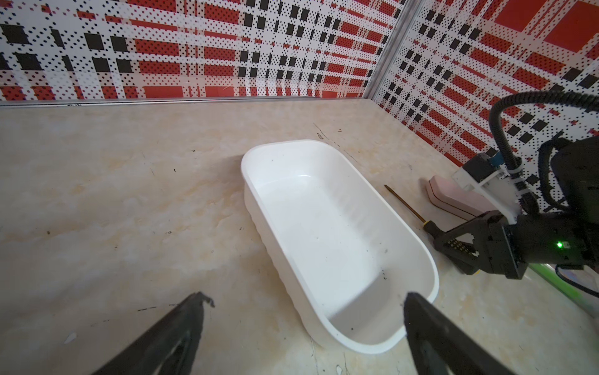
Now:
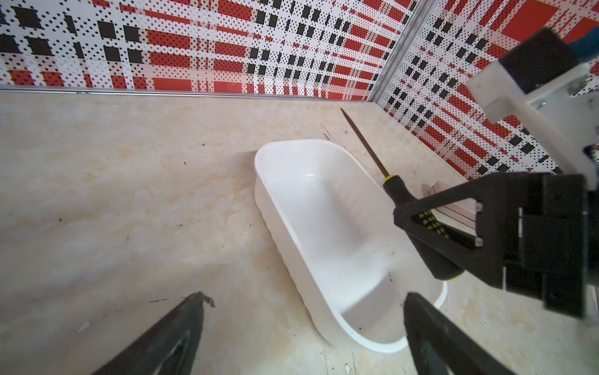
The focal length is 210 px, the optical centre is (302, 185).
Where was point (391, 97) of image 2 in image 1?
[387, 92]
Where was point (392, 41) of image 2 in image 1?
[385, 36]
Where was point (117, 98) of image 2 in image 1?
[107, 109]
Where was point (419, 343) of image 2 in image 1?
on the gripper
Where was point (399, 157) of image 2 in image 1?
[395, 153]
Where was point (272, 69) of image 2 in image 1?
[264, 71]
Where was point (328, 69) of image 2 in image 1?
[320, 68]
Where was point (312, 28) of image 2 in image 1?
[301, 28]
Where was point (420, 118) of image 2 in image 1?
[416, 112]
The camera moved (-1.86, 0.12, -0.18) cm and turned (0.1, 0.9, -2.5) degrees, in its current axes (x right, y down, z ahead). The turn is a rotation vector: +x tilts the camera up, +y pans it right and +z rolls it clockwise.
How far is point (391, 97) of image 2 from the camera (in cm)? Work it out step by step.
Same point in image 1: (387, 92)
Lens distortion: small, but non-square pixels can throw off triangulation
Depth by eye ≈ 78.6 cm
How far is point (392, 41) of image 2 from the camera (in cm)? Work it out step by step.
Same point in image 1: (385, 36)
Lens distortion: small, but non-square pixels can throw off triangulation
Depth by eye ≈ 69.5 cm
